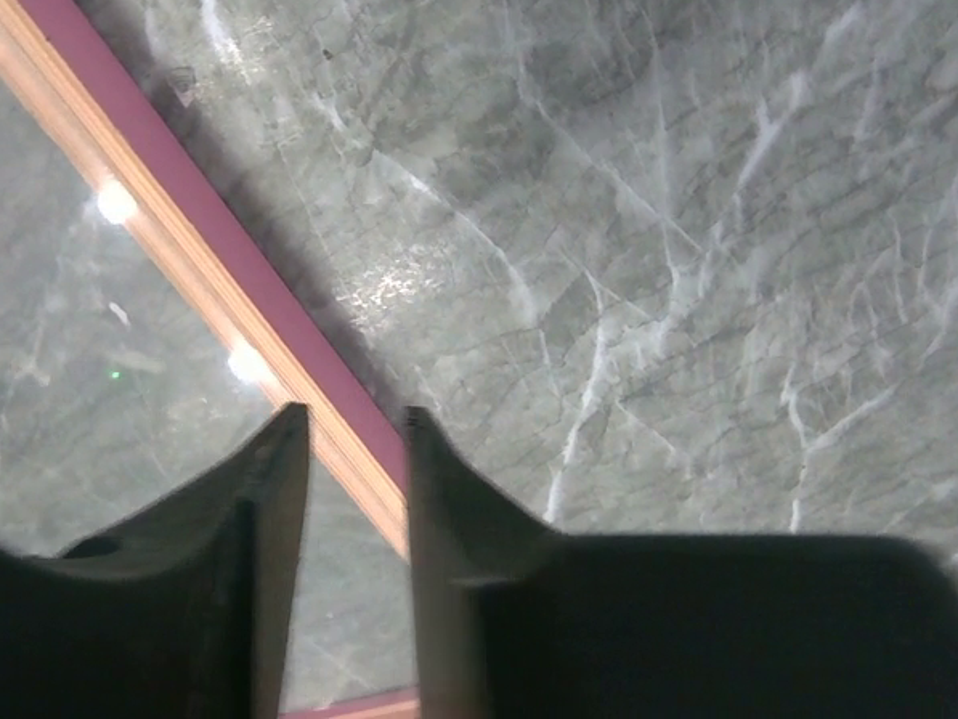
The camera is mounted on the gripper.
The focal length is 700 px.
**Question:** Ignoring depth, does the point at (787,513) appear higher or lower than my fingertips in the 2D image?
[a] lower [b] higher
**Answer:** a

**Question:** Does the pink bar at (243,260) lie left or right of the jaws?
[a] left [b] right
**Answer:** a

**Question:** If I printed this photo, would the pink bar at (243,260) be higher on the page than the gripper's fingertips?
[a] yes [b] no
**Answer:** a

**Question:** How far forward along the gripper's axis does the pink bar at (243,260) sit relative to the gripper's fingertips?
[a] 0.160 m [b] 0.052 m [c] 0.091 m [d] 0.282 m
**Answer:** b

